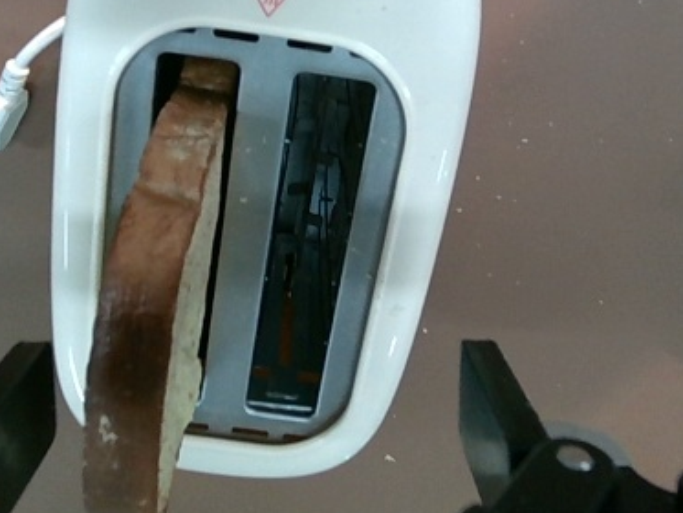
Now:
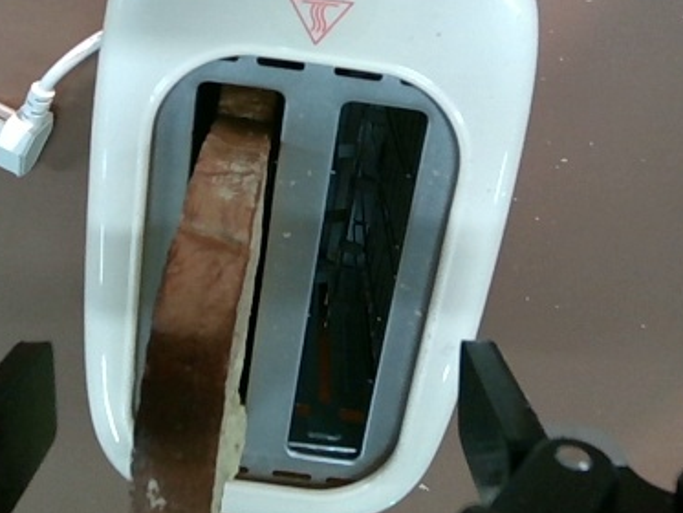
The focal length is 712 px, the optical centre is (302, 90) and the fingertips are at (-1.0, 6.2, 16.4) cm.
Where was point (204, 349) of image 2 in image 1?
[153, 294]
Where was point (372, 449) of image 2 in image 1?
[326, 407]
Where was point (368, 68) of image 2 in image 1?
[319, 40]
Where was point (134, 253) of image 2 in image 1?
[97, 216]
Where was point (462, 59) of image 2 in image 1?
[407, 33]
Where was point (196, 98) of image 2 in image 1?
[156, 68]
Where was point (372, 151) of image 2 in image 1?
[336, 128]
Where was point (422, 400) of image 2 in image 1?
[372, 360]
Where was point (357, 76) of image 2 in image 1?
[309, 47]
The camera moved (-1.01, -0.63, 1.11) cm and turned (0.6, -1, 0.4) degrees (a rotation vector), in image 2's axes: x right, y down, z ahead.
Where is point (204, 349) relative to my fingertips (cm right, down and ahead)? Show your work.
Match in image 1: (153, 294)
Lens distortion: small
Corrected for the turn = (153, 294) rotated by (-0.6, 1, -0.4) degrees = (167, 302)
Shift in y = 302 - 349 = -47 px
Pixels from centre = 302 - 90 = 212 px
Depth = (focal length · move down - pixels from centre · move ahead) / shift = (712 · (-0.63) - 212 · 1.11) / (-47) = (-448.56 - 235.32) / (-47) = -683.88 / (-47) = 14.6 cm
Right of the camera = (x - centre x) · depth / focal length = (204 - 302) · 14.6 / 712 = -2.0 cm
Down from the camera = (y - centre y) · depth / focal length = (349 - 90) · 14.6 / 712 = 5.3 cm
Offset = (right, down, depth) - fingertips = (-2.0, 5.3, 14.6) - (-1.0, 6.2, 16.4) = (-1.0, -0.9, -1.8) cm
Between the fingers? maybe
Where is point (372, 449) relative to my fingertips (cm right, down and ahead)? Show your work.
Match in image 1: (326, 407)
Lens distortion: small
Corrected for the turn = (326, 407) rotated by (-0.6, 1, -0.4) degrees = (341, 416)
Shift in y = 416 - 449 = -33 px
Pixels from centre = 416 - 90 = 326 px
Depth = (focal length · move down - pixels from centre · move ahead) / shift = (712 · (-0.63) - 326 · 1.11) / (-33) = (-448.56 - 361.86) / (-33) = -810.42 / (-33) = 24.6 cm
Right of the camera = (x - centre x) · depth / focal length = (372 - 302) · 24.6 / 712 = 2.4 cm
Down from the camera = (y - centre y) · depth / focal length = (449 - 90) · 24.6 / 712 = 12.4 cm
Offset = (right, down, depth) - fingertips = (2.4, 12.4, 24.6) - (-1.0, 6.2, 16.4) = (3.4, 6.2, 8.2) cm
Between the fingers? no
